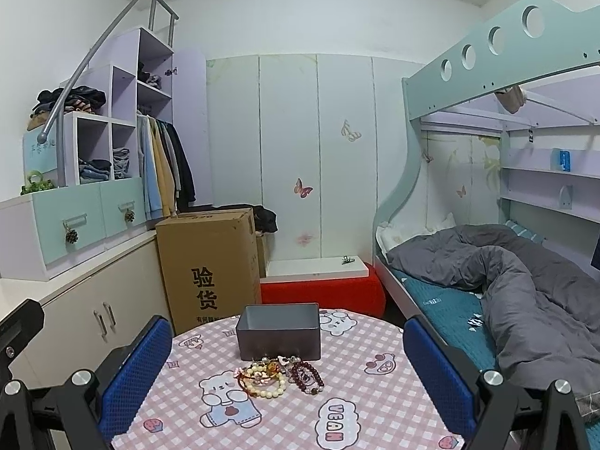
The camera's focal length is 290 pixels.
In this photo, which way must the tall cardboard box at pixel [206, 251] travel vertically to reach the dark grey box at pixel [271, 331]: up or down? down
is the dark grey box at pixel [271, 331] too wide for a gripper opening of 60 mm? yes
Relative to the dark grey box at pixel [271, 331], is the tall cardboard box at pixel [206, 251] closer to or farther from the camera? farther
